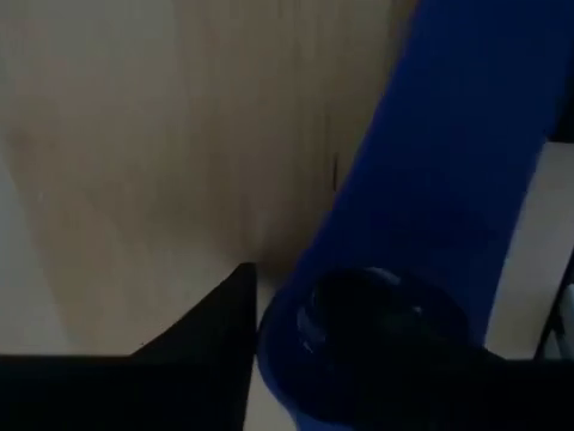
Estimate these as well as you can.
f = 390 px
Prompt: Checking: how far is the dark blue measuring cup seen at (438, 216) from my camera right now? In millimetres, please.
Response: 91mm

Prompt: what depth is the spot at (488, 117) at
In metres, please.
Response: 0.084m

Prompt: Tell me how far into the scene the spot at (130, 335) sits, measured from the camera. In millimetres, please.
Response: 122mm

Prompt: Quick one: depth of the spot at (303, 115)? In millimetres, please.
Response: 96mm

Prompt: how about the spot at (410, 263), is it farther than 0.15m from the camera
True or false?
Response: False

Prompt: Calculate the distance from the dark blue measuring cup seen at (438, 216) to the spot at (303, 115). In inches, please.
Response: 1.6in

